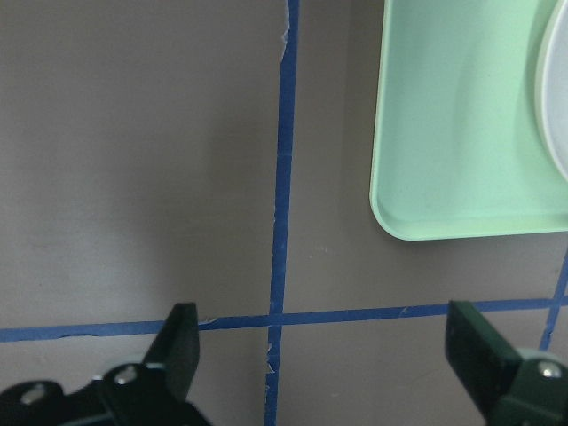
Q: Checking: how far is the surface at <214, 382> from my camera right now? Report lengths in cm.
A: around 30.6cm
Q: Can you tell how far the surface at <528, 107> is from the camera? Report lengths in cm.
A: around 28.3cm
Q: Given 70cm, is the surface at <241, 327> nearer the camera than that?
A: yes
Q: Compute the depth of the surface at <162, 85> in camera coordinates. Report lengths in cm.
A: around 23.6cm
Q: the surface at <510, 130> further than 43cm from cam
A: no
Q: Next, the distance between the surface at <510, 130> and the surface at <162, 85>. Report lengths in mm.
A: around 230mm
